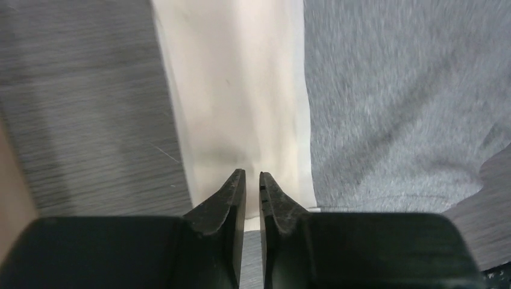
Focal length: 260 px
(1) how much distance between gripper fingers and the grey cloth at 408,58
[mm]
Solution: 127
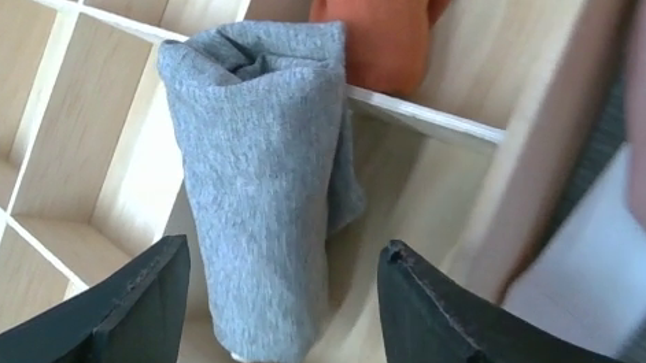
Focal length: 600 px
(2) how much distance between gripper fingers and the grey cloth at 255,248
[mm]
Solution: 30
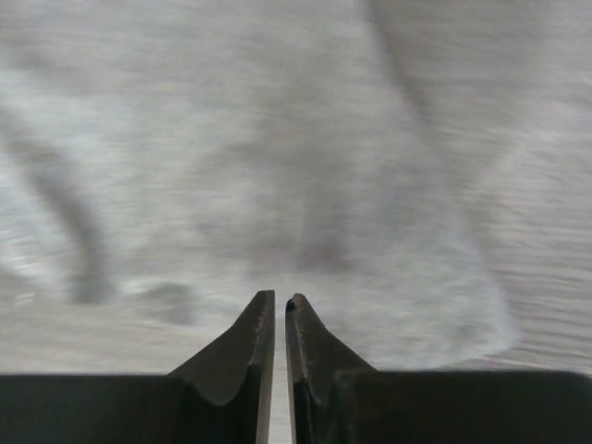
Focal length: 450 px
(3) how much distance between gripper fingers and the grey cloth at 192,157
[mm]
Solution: 64
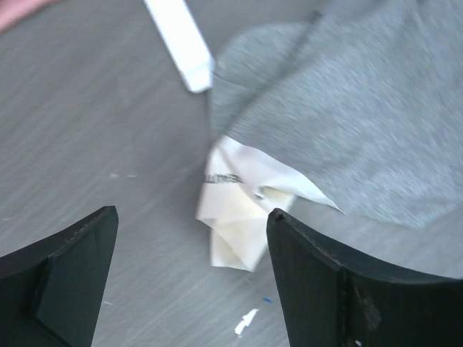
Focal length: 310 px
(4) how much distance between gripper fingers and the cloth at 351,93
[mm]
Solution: 202
